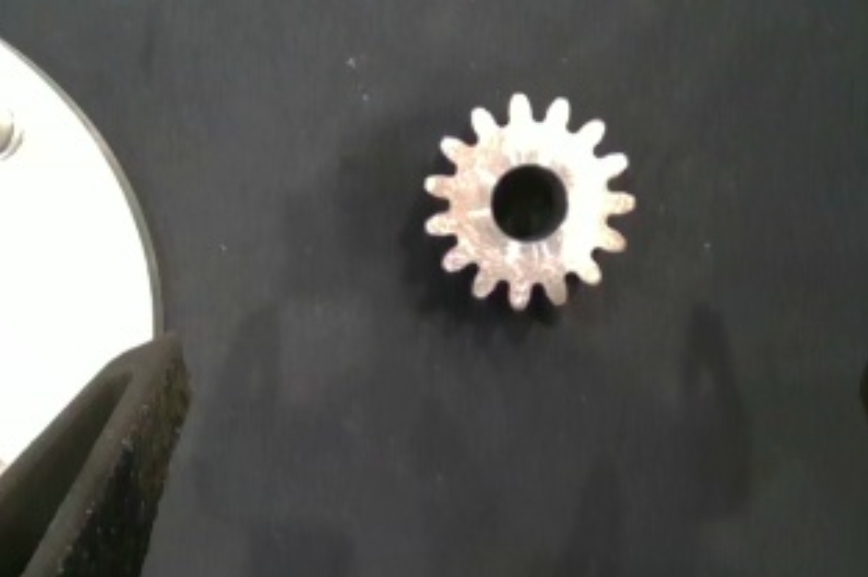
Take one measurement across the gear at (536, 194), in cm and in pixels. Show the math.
Actual size: about 3.8 cm
Edge pixels: (464, 267), (603, 128)
Size in pixels = sqrt((603 - 464)^2 + (267 - 128)^2) = 197 px
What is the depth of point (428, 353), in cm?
21.2
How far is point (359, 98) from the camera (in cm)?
19.9
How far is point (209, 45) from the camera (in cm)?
19.6
